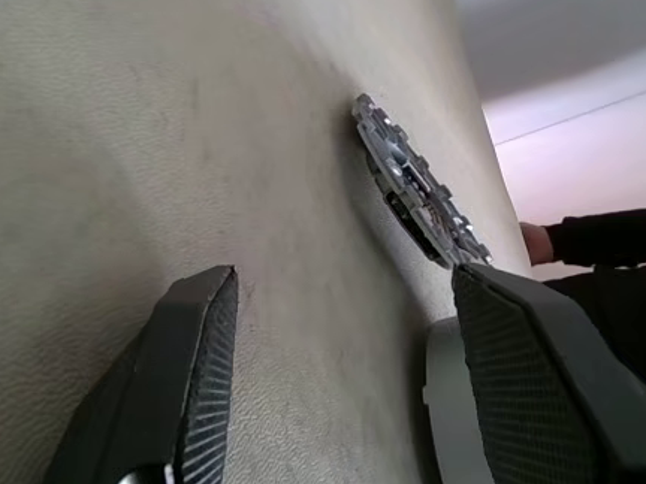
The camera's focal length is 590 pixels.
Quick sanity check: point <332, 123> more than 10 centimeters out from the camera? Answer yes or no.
yes
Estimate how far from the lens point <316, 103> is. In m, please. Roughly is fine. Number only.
0.20
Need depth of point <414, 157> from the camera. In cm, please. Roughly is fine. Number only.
25
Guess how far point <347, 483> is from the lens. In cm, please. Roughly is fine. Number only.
13
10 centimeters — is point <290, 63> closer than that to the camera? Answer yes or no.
no
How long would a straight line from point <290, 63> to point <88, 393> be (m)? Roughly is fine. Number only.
0.14
